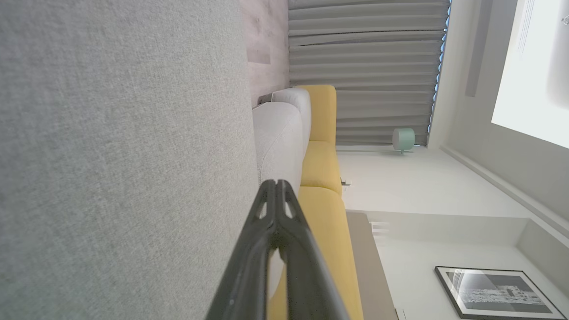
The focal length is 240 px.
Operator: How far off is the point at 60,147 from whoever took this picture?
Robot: Estimated at 96 mm.
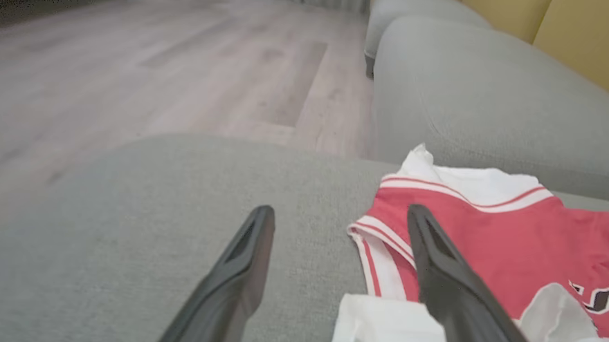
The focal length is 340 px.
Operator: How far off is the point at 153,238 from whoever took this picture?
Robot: Estimated at 230 mm.
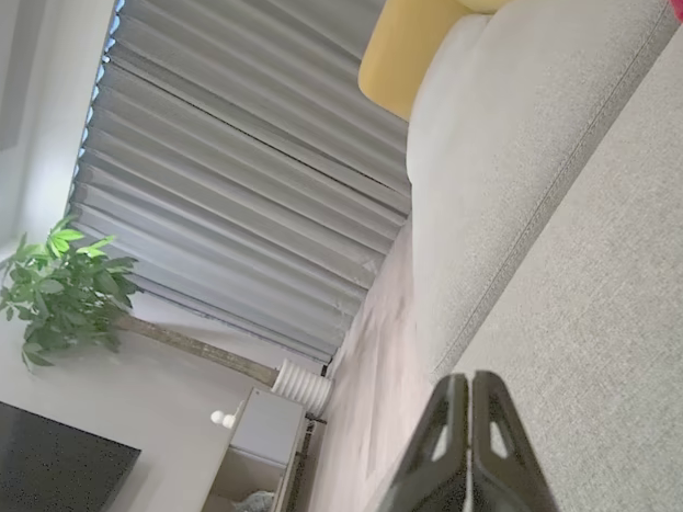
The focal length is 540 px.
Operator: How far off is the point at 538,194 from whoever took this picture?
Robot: Estimated at 568 mm.
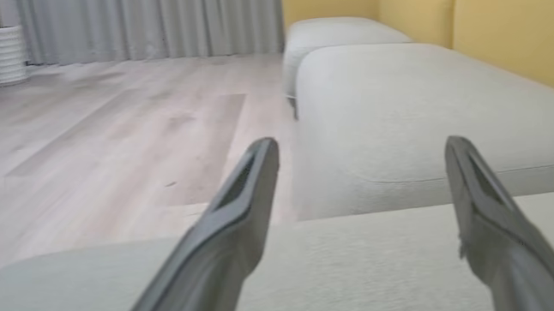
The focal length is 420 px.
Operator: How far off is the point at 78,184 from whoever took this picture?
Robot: Estimated at 1424 mm.
